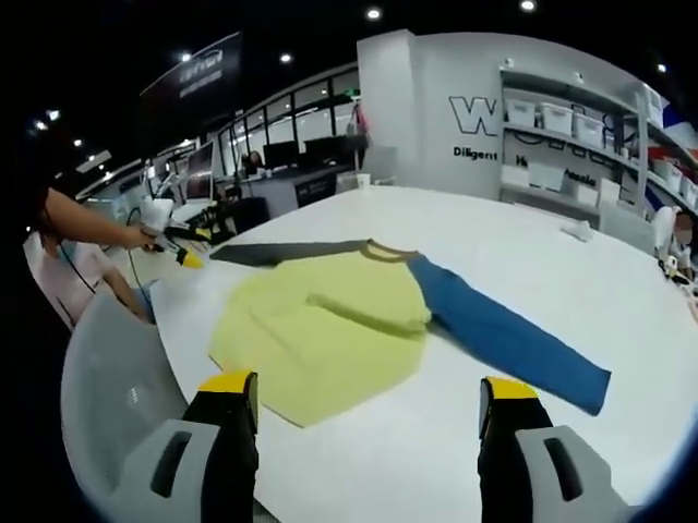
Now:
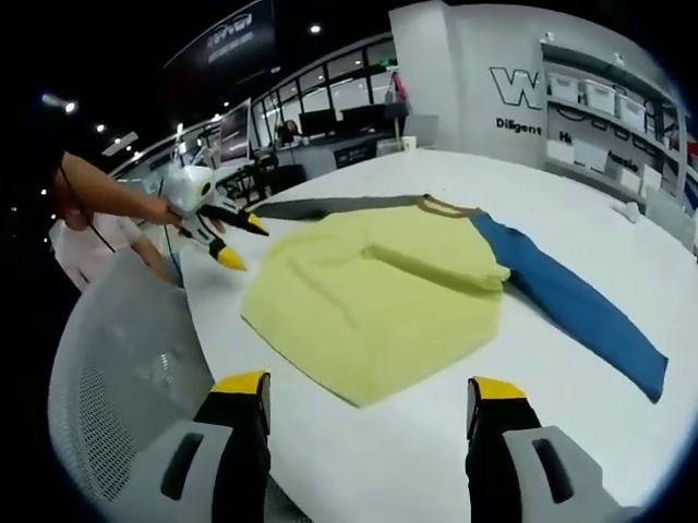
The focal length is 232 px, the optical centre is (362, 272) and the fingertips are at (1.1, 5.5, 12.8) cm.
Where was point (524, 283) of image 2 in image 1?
[447, 323]
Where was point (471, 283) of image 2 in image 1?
[397, 327]
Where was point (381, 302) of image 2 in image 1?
[320, 345]
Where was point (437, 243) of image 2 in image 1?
[373, 290]
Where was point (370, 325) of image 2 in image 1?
[311, 364]
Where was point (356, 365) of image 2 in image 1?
[300, 395]
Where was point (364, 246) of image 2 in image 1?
[309, 295]
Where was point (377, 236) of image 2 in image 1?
[321, 286]
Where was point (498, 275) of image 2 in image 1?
[420, 318]
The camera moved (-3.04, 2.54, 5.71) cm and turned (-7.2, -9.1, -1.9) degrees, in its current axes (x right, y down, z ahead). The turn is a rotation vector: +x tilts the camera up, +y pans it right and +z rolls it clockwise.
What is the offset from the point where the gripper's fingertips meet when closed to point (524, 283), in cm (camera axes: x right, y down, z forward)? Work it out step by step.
In image 1: (447, 323)
Lens distortion: too large to triangulate
Depth ≈ 22.6 cm
Right of the camera ≈ 19.2 cm
Down from the camera ≈ 1.3 cm
Offset = (right, down, depth) - fingertips = (19.2, 1.3, 22.6) - (1.1, 5.5, 12.8) = (18.1, -4.2, 9.8) cm
Between the fingers? no
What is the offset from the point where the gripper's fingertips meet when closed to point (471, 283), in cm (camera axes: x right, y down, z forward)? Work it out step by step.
In image 1: (397, 327)
Lens distortion: too large to triangulate
Depth ≈ 24.2 cm
Right of the camera ≈ 12.4 cm
Down from the camera ≈ 1.3 cm
Offset = (right, down, depth) - fingertips = (12.4, 1.3, 24.2) - (1.1, 5.5, 12.8) = (11.3, -4.2, 11.4) cm
Between the fingers? no
